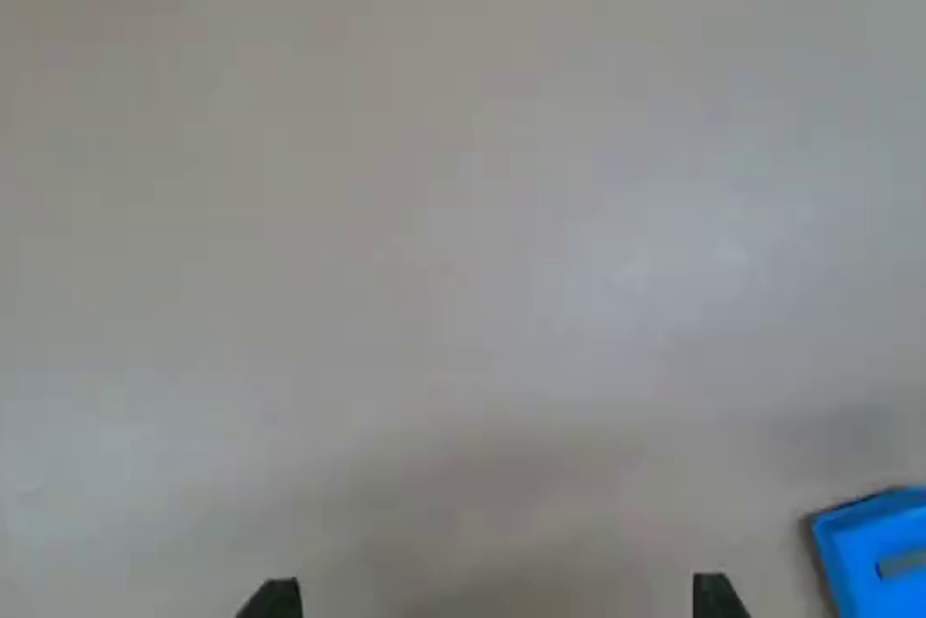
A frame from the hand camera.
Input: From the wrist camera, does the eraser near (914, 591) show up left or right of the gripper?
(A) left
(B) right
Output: B
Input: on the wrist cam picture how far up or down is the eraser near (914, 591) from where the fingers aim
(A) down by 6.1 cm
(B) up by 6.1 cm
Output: A
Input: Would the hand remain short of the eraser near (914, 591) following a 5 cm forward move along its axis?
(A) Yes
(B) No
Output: A
